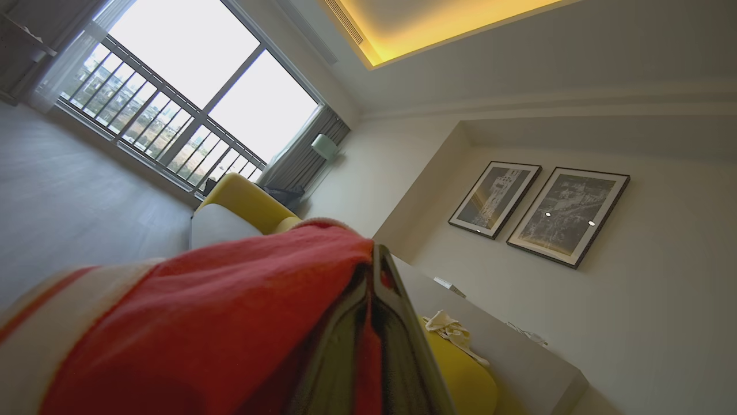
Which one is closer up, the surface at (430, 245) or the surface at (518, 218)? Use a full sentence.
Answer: When the surface at (430, 245) and the surface at (518, 218) are compared by distance to the camera, the closer is the surface at (518, 218).
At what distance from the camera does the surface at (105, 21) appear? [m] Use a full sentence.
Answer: From the viewpoint of this photo, the surface at (105, 21) is 2.29 m away.
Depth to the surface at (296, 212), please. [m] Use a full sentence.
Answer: Judging by eye, the surface at (296, 212) is 3.20 m from the camera.
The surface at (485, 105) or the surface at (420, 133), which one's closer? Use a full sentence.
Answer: Comparing how far the surface at (420, 133) and the surface at (485, 105) are from the camera, the nearer is the surface at (485, 105).
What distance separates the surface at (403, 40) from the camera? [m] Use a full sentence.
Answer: Looking through the camera, the surface at (403, 40) is about 2.56 m away.
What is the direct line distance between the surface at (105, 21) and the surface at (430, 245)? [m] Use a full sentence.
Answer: The distance of the surface at (105, 21) from the surface at (430, 245) is about 3.27 m.
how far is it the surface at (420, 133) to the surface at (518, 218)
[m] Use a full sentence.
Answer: distance from the surface at (420, 133) to the surface at (518, 218) is roughly 1.19 m
